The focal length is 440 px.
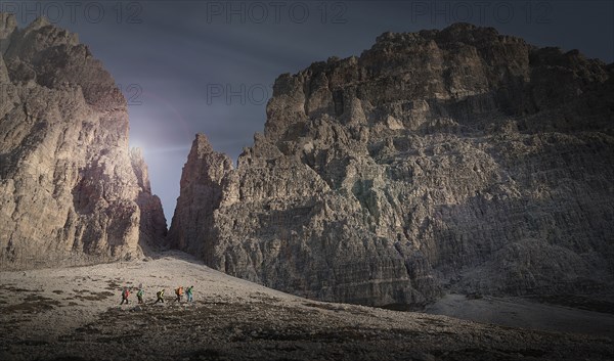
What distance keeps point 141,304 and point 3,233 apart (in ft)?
137

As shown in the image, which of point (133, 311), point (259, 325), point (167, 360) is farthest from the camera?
point (133, 311)

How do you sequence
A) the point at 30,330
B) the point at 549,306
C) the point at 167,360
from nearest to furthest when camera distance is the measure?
the point at 167,360 → the point at 30,330 → the point at 549,306

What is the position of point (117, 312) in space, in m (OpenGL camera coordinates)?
(-19.58, -13.62, -45.12)

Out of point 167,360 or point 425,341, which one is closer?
point 167,360

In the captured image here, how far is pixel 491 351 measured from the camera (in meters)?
29.8

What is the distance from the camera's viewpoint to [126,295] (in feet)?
167

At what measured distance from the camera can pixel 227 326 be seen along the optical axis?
37094 mm

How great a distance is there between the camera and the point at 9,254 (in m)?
74.1

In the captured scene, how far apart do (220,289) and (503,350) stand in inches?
1855

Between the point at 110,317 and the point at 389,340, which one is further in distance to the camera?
the point at 110,317

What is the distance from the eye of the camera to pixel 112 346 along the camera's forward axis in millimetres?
26594

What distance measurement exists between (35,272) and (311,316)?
48.9m

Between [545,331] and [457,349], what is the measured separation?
27865 millimetres

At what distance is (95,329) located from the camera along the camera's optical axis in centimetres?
3388

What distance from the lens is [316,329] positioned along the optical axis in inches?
1500

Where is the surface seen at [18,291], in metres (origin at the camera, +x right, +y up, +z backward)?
(-34.80, -13.47, -52.84)

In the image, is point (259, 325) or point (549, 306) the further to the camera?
point (549, 306)

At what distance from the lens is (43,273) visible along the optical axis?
229 ft

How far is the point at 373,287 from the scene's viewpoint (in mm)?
78875

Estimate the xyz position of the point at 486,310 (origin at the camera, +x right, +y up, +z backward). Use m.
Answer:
(29.15, -21.09, -71.00)

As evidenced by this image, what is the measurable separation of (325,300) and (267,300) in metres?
17.1

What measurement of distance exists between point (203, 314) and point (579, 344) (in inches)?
1390
